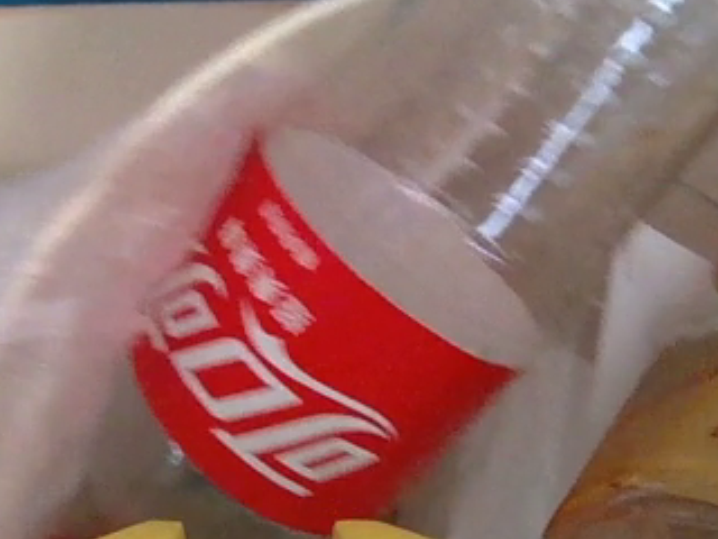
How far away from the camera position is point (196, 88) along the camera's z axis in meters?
0.127

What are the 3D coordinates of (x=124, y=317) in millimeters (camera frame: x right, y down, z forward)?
(-35, 7, 131)

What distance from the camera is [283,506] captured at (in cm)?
15.1

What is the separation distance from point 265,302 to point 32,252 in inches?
1.73

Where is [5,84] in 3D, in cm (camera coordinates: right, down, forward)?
(-15.6, -8.2, 37.1)

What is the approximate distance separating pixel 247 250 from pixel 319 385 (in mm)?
24

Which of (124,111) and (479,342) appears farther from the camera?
(124,111)

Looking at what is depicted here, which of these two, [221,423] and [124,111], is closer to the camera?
[221,423]

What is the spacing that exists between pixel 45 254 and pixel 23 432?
22 millimetres

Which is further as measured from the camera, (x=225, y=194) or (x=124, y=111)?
(x=124, y=111)

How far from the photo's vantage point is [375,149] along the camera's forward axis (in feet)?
0.476

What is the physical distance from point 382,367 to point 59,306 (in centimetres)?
5.2

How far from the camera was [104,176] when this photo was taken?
0.115 metres

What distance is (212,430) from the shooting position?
0.147m

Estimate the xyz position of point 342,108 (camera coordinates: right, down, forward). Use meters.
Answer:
(-0.003, -0.027, 0.147)

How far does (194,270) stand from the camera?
0.147m

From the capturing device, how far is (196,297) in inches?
5.77

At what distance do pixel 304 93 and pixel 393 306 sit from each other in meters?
0.039

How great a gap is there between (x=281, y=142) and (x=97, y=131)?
30.5cm

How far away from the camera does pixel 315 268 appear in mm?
137

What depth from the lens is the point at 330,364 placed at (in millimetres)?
139
